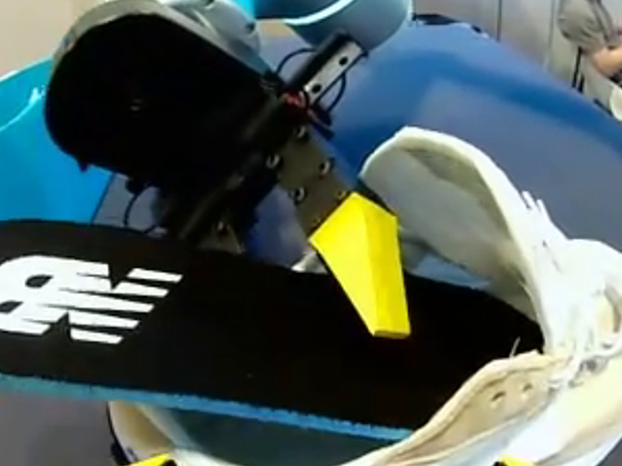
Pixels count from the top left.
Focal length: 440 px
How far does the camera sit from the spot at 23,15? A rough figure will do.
1.86 metres

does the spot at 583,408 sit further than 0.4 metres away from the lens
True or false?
false

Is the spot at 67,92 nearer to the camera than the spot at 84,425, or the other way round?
the spot at 67,92

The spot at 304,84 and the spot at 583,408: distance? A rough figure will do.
0.17 metres

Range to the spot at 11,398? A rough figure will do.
0.25 metres

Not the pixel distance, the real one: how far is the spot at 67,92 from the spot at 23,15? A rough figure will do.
2.60 metres

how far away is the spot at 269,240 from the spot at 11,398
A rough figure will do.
0.23 metres

